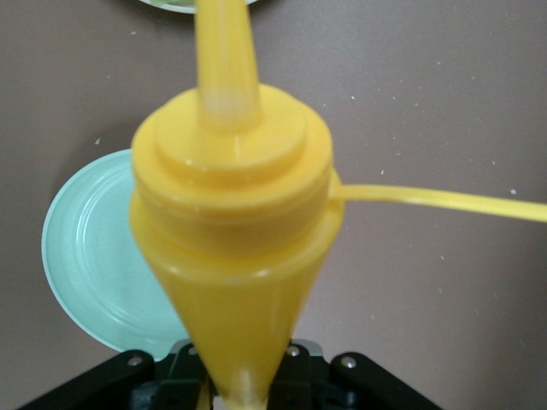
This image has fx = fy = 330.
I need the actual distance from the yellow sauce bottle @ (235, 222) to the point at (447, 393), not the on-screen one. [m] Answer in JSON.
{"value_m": 0.412}
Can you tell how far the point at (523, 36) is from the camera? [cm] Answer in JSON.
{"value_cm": 26.0}
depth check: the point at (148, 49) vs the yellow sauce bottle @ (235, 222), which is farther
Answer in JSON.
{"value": "point at (148, 49)"}
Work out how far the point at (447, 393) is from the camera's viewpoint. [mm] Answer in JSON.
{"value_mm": 376}
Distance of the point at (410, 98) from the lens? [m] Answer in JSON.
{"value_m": 0.272}
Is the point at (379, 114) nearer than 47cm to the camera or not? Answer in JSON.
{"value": true}
